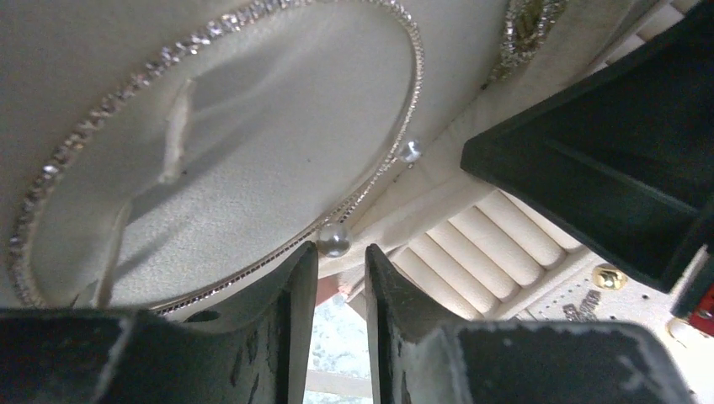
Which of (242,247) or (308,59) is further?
(242,247)

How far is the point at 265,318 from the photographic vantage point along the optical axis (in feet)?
0.235

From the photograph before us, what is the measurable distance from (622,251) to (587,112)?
41mm

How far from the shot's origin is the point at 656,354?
0.105 feet

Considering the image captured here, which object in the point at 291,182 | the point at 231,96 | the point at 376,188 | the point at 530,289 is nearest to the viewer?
the point at 231,96

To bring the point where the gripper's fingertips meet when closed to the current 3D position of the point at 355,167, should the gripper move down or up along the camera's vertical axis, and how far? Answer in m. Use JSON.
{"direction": "up", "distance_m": 0.029}

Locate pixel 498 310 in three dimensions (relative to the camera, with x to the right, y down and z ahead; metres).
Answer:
(0.073, 0.055, 0.185)

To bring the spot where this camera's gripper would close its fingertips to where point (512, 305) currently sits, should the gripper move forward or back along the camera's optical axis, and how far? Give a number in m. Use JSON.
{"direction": "forward", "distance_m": 0.030}

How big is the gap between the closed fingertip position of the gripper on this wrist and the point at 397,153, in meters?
0.044

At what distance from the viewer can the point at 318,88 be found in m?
0.077

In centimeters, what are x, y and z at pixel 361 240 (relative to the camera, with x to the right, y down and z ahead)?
(0.2, 1.6, 16.0)

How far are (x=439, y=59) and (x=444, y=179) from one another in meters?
0.056

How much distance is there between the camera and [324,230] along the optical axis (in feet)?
0.462

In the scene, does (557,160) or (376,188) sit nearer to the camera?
(557,160)

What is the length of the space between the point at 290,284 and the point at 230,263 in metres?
0.026

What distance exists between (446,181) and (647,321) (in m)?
0.112

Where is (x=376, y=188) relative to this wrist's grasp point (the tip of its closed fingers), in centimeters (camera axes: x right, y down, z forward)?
(1.5, -2.4, 0.2)

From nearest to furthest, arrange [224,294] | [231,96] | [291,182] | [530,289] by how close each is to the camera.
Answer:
1. [231,96]
2. [291,182]
3. [224,294]
4. [530,289]

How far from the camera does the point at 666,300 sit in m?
0.155

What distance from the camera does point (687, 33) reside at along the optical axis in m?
0.080

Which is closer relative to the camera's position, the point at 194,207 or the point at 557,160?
the point at 194,207

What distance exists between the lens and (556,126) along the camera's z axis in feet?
0.372

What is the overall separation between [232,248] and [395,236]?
2.92 inches

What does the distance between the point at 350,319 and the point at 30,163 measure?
281 mm

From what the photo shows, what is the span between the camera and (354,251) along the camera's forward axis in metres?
0.162

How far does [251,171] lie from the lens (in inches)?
3.27

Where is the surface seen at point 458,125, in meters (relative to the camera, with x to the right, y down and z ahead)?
(0.041, -0.032, 0.146)
